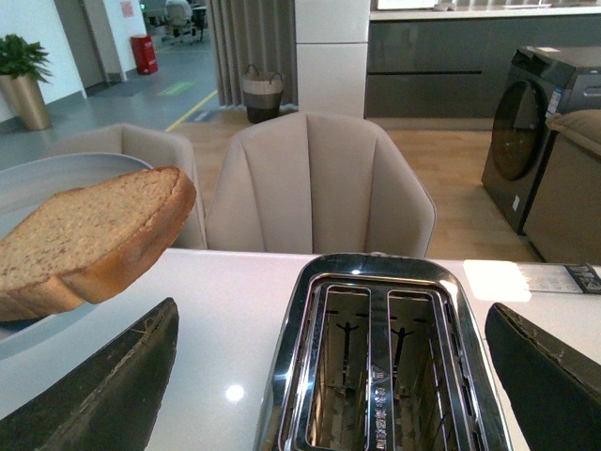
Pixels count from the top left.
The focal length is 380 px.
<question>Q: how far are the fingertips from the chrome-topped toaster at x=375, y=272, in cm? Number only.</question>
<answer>25.2</answer>
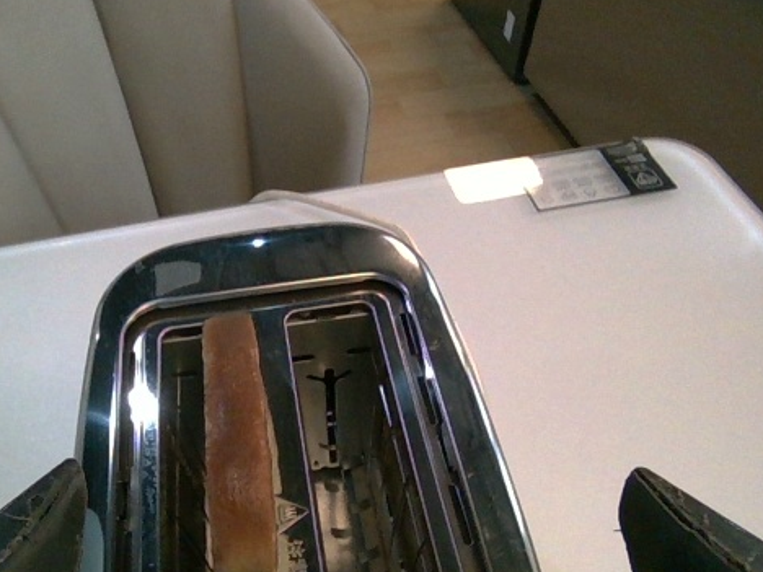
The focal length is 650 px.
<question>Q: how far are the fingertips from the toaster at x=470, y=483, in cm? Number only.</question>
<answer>13.3</answer>
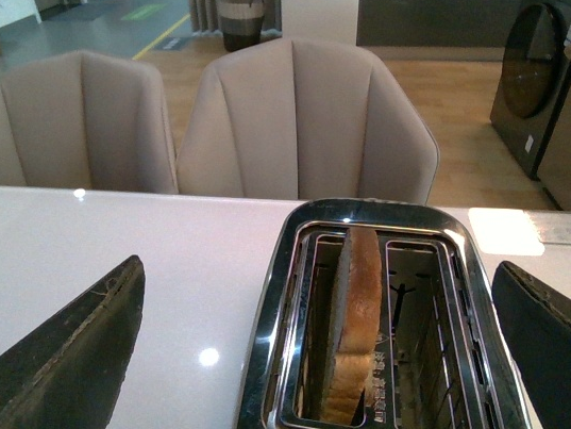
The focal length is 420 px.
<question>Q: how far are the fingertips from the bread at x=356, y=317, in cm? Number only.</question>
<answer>13.4</answer>
